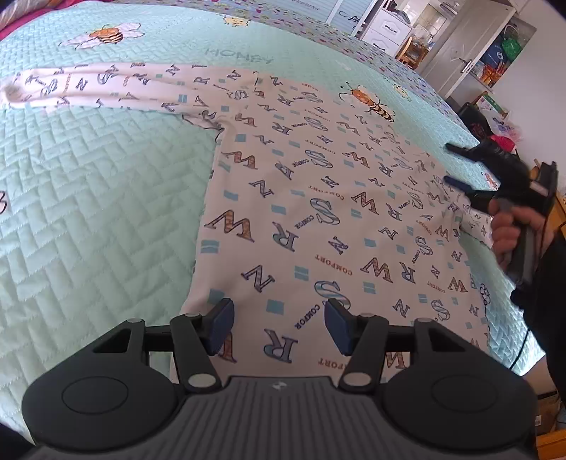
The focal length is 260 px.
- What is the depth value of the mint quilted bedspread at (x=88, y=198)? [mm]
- Looks like 164 mm.
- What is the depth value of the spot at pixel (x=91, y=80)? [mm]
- Looks like 226 mm.
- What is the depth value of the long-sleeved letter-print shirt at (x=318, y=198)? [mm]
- Looks like 248 mm.
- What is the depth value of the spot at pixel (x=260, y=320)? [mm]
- Looks like 164 mm.
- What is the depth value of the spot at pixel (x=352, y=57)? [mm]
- Looks like 759 mm.
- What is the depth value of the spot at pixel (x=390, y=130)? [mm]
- Looks like 437 mm.
